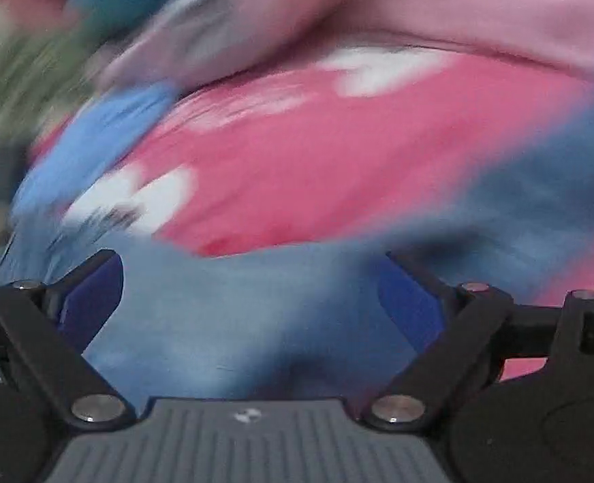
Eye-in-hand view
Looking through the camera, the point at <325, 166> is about 41.8 centimeters away.
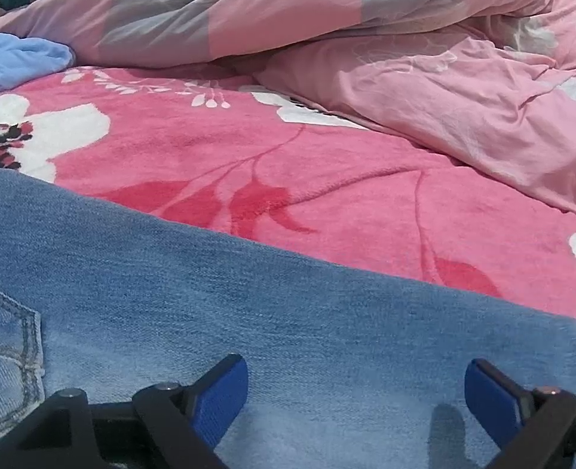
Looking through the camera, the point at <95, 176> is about 26.6 centimeters away.
